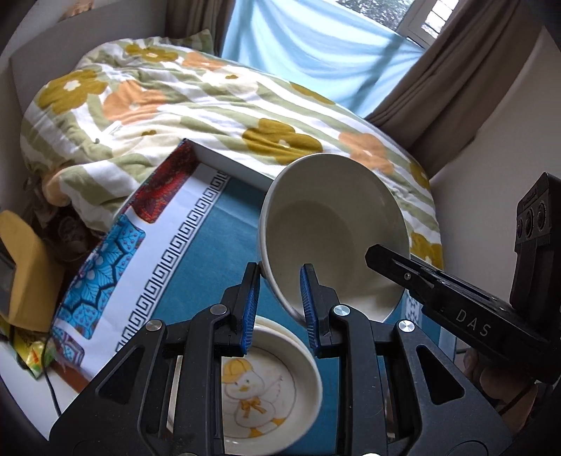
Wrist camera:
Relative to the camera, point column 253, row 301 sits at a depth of 4 inches.
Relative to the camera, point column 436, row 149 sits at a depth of 41 inches.
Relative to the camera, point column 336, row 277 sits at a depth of 6 inches.
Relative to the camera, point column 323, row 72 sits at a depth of 45 inches.
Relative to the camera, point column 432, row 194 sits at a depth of 43 inches.
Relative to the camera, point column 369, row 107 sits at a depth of 49 inches.
